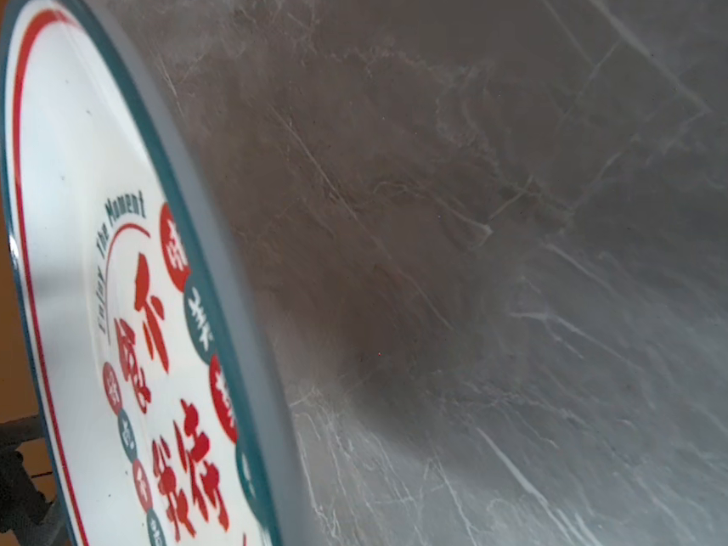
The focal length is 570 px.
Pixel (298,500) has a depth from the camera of 2.5 inches.
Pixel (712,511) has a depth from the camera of 6.2 inches.
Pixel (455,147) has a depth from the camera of 8.5 inches.
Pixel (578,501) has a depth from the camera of 7.2 inches.
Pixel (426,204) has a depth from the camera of 8.9 inches.
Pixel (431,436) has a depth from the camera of 8.8 inches.
